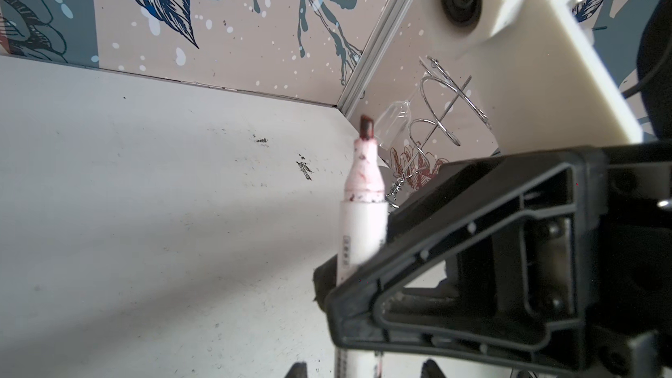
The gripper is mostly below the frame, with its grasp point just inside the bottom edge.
Query: Does the hand have to go higher or lower in its camera image to point at the white pen at (x=363, y=231)?
Result: up
Query: The white pen at (x=363, y=231), left or right of the fingertips, and how much, in metres? Just the number. Count right as positive.
Result: 0.001
Query: Report the distance the white pen at (x=363, y=231) lies ahead of the fingertips along the gripper's heading. Answer in metres. Just the number.
Result: 0.010
